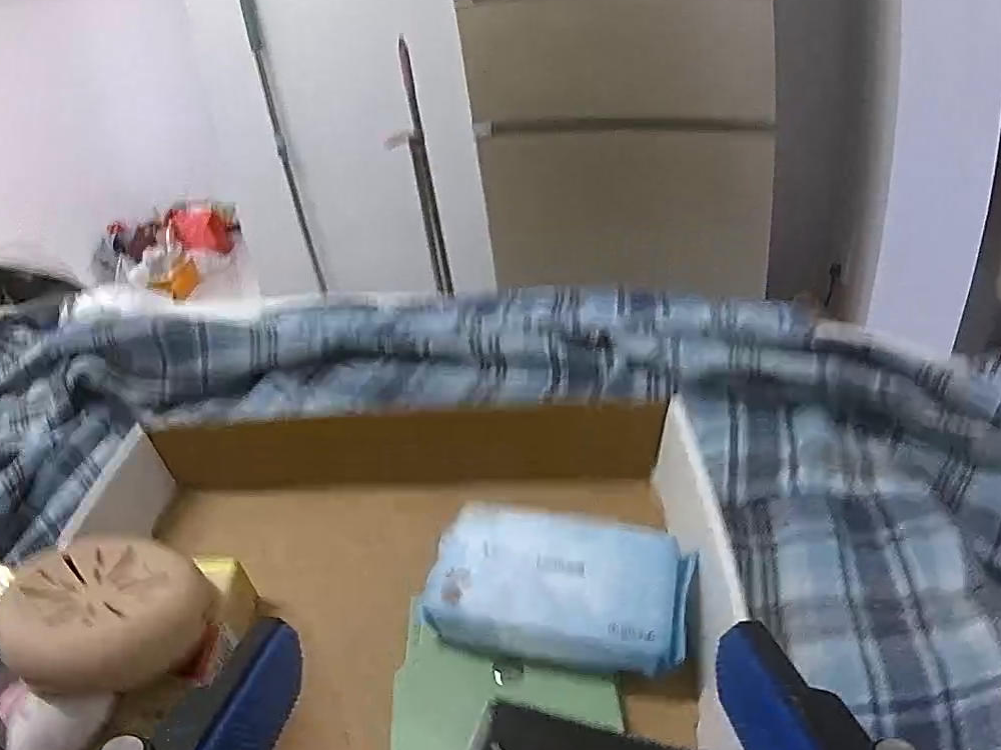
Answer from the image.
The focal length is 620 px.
Q1. Could you tell me how long the light blue wipes pack is in the real world? (in centimetres)
A1. 8.1 centimeters

Q2. Along the viewing direction, how far away is the shallow cardboard box at (406,444)? (in centimetres)
A2. 25.3 centimeters

Q3. Locate a tan round cushion with one point.
A3. (101,614)

